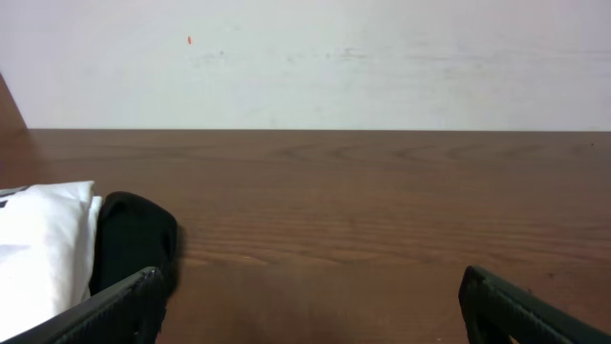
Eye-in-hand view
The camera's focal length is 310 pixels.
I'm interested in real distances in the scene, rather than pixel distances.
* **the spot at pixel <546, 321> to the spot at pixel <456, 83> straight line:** 60.6 cm.
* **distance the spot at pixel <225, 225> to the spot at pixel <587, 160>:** 60.7 cm.
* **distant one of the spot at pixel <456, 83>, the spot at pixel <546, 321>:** The spot at pixel <456, 83>.
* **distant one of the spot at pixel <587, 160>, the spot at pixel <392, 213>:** The spot at pixel <587, 160>.
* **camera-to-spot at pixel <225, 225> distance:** 37.3 cm.
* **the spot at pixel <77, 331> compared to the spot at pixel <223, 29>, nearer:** The spot at pixel <77, 331>.
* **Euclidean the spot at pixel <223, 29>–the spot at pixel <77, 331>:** 55.5 cm.
